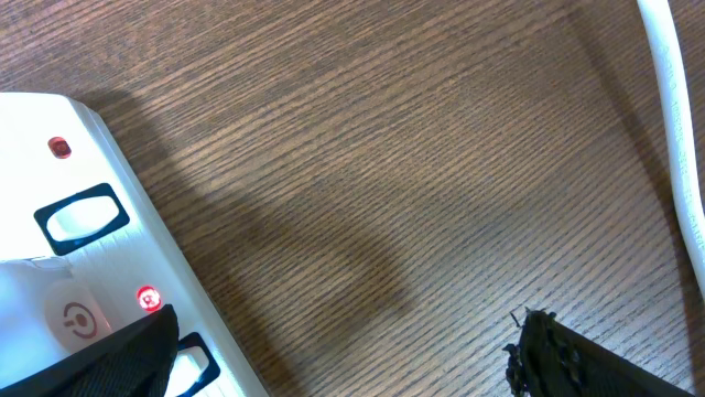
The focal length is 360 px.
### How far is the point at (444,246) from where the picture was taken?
approx. 0.136 m

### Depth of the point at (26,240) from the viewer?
approx. 0.101 m

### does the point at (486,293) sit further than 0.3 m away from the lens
no

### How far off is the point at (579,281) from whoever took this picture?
approx. 0.139 m

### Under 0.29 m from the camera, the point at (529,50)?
yes

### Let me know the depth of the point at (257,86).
approx. 0.137 m

